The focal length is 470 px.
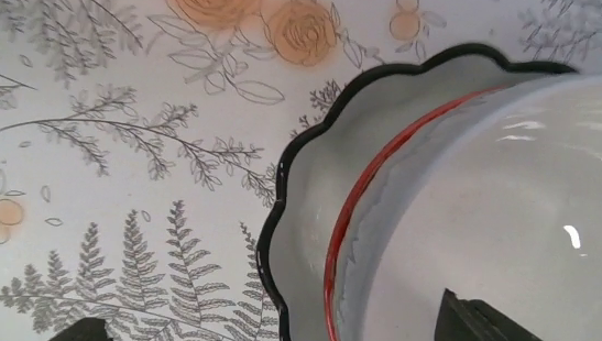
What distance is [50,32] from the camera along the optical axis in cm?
18.3

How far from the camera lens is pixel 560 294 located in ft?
0.609

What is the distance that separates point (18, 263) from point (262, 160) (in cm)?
11.3

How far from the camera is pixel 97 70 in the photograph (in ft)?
0.612

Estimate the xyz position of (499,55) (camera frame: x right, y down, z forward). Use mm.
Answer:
(66, -38, 163)

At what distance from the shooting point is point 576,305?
18.3cm

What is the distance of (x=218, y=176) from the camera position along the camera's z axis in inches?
7.77

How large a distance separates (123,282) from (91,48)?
0.099m

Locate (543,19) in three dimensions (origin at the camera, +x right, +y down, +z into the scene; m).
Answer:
(0.102, -0.064, 0.207)

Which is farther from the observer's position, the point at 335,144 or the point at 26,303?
the point at 26,303

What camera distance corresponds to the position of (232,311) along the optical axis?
0.672ft

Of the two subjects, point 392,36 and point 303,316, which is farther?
point 392,36

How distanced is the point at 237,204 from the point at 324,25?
0.270 ft

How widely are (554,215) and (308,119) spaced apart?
0.325ft

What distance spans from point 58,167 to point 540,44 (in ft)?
0.688

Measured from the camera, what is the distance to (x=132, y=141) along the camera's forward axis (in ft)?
0.628

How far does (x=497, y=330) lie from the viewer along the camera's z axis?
3.06 inches

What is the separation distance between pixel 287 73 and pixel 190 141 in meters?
0.049

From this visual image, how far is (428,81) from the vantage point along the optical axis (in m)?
0.162

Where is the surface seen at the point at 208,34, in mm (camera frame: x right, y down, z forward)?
(-38, -55, 191)
